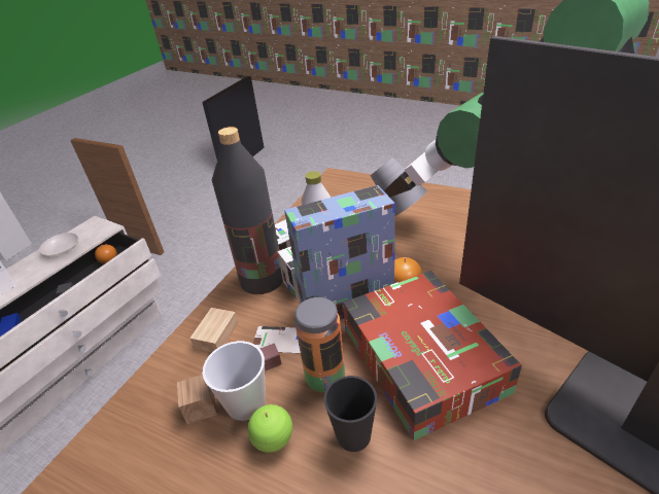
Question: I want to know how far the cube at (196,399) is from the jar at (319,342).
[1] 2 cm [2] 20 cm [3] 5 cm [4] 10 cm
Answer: [2]

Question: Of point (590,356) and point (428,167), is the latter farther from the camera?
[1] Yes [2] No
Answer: [1]

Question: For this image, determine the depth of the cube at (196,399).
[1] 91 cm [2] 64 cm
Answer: [2]

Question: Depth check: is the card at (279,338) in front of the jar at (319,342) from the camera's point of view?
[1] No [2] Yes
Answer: [1]

